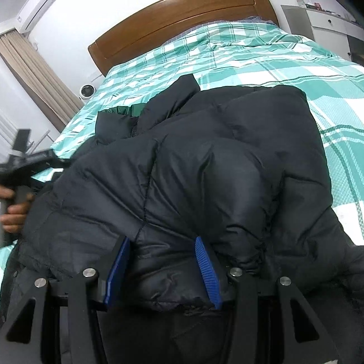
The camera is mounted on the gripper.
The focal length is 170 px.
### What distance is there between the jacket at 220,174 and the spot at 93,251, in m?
0.104 m

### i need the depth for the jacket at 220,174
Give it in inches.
4.1 in

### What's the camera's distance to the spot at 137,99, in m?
0.509 m

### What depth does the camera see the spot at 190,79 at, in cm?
27.3 cm

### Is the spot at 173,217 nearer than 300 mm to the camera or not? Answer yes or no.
yes

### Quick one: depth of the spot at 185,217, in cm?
11.0 cm

